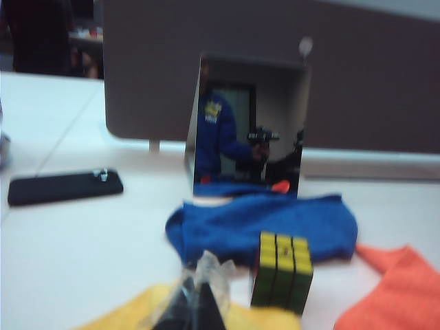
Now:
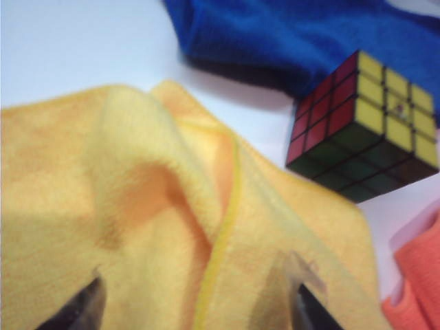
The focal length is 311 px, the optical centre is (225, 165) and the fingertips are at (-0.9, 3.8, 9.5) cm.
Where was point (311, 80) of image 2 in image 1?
[251, 254]
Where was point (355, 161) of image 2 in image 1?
[276, 286]
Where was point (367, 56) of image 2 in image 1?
[265, 232]
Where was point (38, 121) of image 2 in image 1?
[125, 312]
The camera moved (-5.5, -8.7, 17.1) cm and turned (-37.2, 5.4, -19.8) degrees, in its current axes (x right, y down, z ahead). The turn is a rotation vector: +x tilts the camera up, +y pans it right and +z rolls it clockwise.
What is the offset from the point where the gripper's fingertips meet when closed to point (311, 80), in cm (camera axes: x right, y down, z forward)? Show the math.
Same point in image 1: (251, 254)
Lens distortion: small
Without the rotation = (251, 254) rotated by (37.2, -5.4, 19.8) degrees = (225, 47)
Disparity in x = 225 − 311 = -86 px
Pixels from centre = 225 − 225 = 0 px
Depth = (focal length × move right − pixels from centre × move ahead) / disparity = (311 × (-5.5) − 0 × 17.1) / (-86) = (-1710.5 − 0) / (-86) = -1710.5 / (-86) = 19.9 cm
Right of the camera = (x − centre x) × depth / focal length = (311 − 225) × 19.9 / 311 = 5.5 cm
Down from the camera = (y − centre y) × depth / focal length = (80 − 165) × 19.9 / 311 = -5.4 cm
From the fingertips = (right, down, depth) − fingertips = (5.5, -5.4, 19.9) − (-0.9, 3.8, 9.5) = (6.4, -9.2, 10.4) cm
Between the fingers? no
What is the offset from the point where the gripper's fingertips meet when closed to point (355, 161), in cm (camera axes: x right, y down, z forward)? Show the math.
Same point in image 1: (276, 286)
Lens distortion: small
Without the rotation = (276, 286) rotated by (37.2, -5.4, 19.8) degrees = (237, 85)
Disparity in x = 237 − 355 = -118 px
Pixels from centre = 237 − 225 = 12 px
Depth = (focal length × move right − pixels from centre × move ahead) / disparity = (311 × (-5.5) − 12 × 17.1) / (-118) = (-1710.5 − 205.2) / (-118) = -1915.7 / (-118) = 16.2 cm
Right of the camera = (x − centre x) × depth / focal length = (355 − 225) × 16.2 / 311 = 6.8 cm
Down from the camera = (y − centre y) × depth / focal length = (161 − 165) × 16.2 / 311 = -0.2 cm
From the fingertips = (right, down, depth) − fingertips = (6.8, -0.2, 16.2) − (-0.9, 3.8, 9.5) = (7.7, -4.0, 6.7) cm
Between the fingers? no
